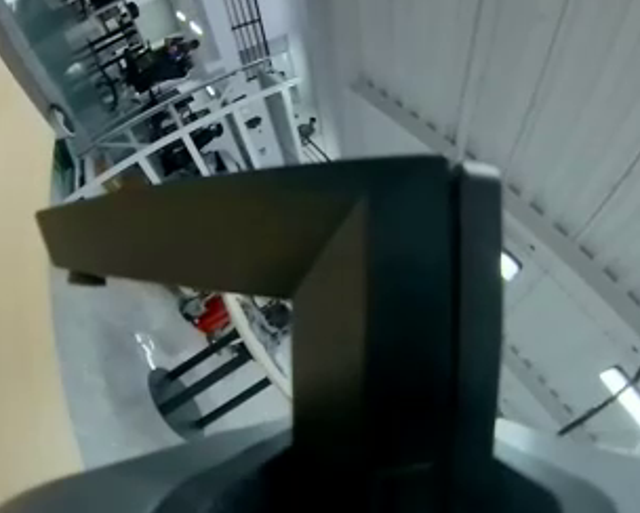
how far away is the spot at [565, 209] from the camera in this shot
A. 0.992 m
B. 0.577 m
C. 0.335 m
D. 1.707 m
D
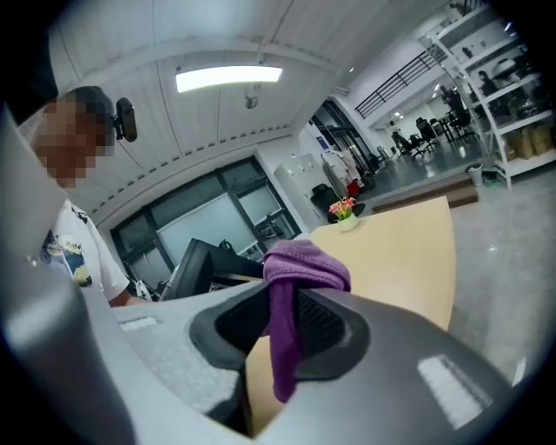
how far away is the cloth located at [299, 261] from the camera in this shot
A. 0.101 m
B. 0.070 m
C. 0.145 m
A
